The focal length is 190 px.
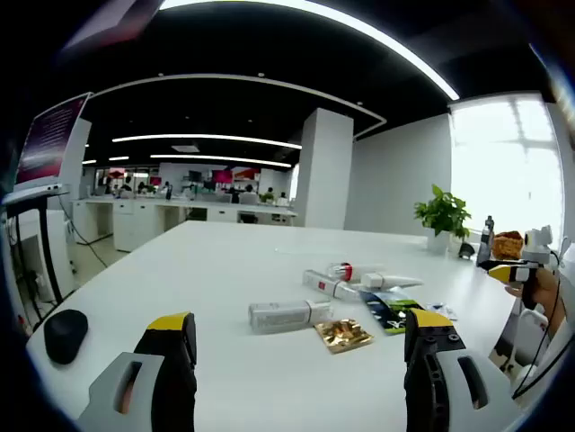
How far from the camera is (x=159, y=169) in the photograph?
4373mm

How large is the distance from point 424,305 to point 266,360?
31.9 centimetres

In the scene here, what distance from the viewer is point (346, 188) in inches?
121.16

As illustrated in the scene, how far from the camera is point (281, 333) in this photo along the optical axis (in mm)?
217

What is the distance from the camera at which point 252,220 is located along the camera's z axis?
3.907m

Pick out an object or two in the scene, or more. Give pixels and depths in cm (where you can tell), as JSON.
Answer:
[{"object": "potted plant", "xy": [442, 216], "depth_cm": 79.4}, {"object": "big white table", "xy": [225, 261], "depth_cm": 44.7}, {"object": "square white pillar", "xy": [323, 168], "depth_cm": 293.5}, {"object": "bright window", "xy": [508, 166]}]

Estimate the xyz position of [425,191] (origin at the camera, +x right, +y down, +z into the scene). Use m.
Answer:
(1.820, -0.498, 2.192)

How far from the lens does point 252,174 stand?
5.140m

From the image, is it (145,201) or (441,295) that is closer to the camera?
(441,295)

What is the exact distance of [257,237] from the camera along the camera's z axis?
774 mm

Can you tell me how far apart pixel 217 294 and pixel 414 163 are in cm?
303.6

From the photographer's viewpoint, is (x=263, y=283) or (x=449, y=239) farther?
(x=449, y=239)

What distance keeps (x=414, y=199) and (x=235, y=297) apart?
284.2 cm

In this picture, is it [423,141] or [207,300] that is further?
[423,141]

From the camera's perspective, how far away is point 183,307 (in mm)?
226

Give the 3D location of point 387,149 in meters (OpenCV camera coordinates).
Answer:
(1.651, -1.382, 2.940)

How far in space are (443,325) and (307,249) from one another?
0.610 metres

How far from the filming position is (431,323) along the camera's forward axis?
0.072 meters
